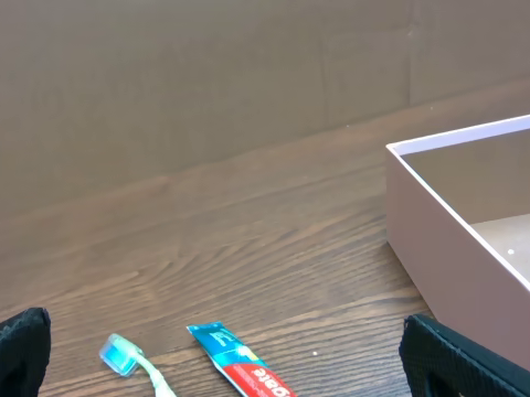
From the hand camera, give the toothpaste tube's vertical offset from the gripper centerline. 0.143 meters down
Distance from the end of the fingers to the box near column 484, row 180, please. about 0.314 meters
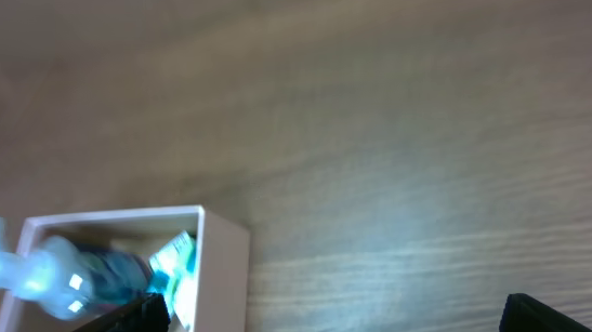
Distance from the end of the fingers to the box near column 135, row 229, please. about 0.352 meters
